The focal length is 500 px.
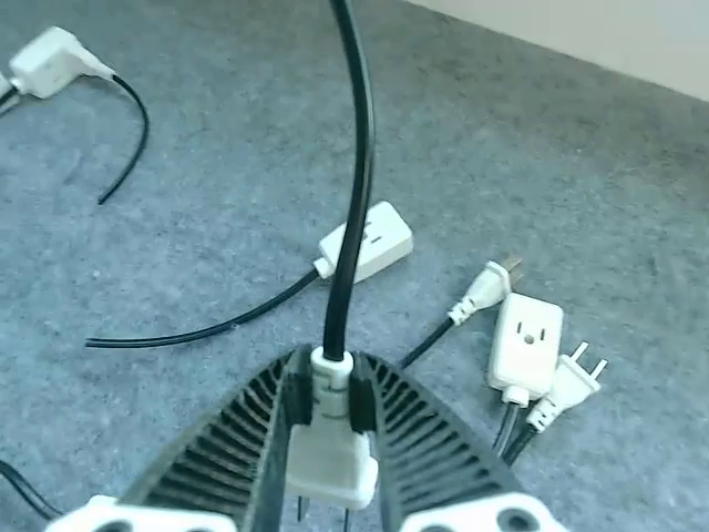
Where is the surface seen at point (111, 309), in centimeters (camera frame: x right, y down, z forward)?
(-14.3, 2.4, 28.0)

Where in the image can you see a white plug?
(329, 449)

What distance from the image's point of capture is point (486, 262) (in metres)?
0.297

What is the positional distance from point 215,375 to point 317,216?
11.3 cm

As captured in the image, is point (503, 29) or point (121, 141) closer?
point (121, 141)

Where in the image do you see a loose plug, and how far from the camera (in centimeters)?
(487, 288), 26.8 centimeters

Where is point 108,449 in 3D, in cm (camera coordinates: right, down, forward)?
(-12.6, 8.9, 24.3)

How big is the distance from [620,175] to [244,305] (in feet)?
0.836

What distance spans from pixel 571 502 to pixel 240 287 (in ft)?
0.659

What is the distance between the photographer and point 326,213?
314mm

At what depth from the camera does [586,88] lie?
0.371 metres

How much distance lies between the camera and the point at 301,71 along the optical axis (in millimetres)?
380

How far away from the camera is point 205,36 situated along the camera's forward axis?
1.315 ft

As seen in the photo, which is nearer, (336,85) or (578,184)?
(578,184)

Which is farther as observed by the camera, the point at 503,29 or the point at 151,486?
the point at 503,29

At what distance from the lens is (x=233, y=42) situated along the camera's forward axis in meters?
0.397

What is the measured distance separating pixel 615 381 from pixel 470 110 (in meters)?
0.206

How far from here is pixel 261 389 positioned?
0.107 metres

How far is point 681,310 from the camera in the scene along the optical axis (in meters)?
0.282
